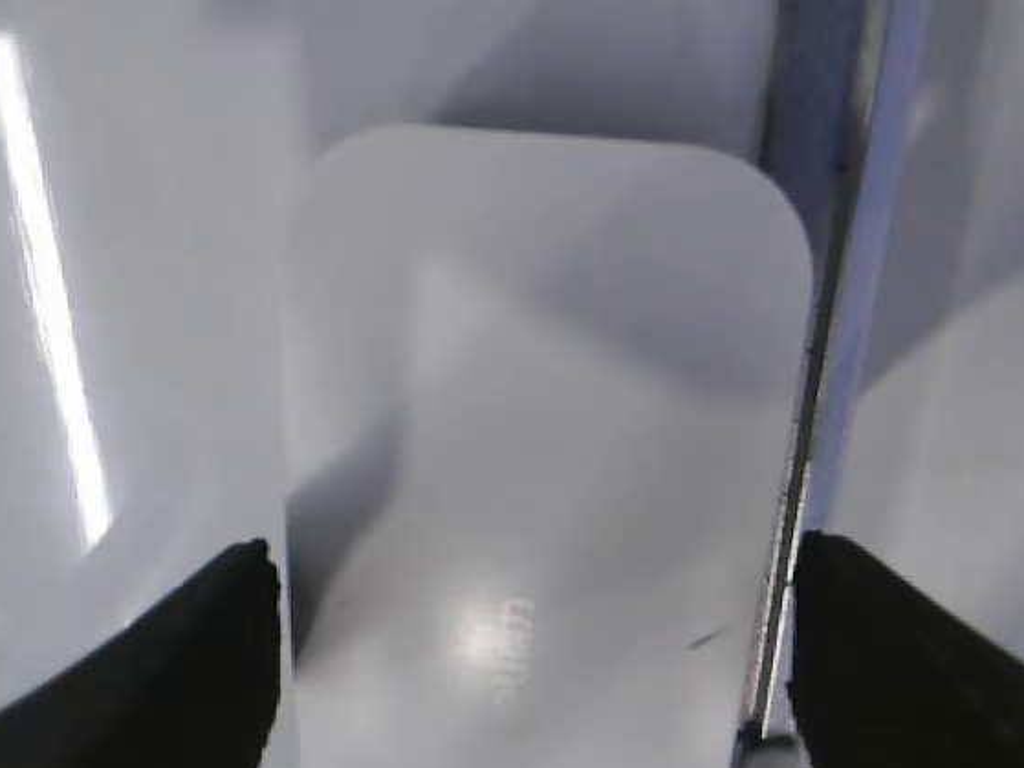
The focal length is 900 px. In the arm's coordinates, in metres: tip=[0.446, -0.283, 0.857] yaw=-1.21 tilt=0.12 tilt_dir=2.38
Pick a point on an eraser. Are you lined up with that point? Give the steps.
Eraser: at (535, 515)
Spot straight below the gripper: (530, 594)
Offset right in the picture: about 0.001 m
Offset up in the picture: about 0.018 m
Picture right, in the arm's axes = (cos(yaw), sin(yaw)) = (cos(-1.21), sin(-1.21)) = (0.353, -0.936)
Picture up, in the arm's axes = (-sin(yaw), cos(yaw)) = (0.936, 0.353)
Move = offset right * picture right + offset up * picture up = 0.001 * (0.353, -0.936) + 0.018 * (0.936, 0.353) = (0.017, 0.005) m
Goal = tip + move = (0.446, -0.283) + (0.017, 0.005) = (0.463, -0.278) m
Length of the move = sqrt(0.017^2 + 0.005^2) = 0.018 m
Lined up (within 0.02 m)? 0.018 < 0.02, so yes
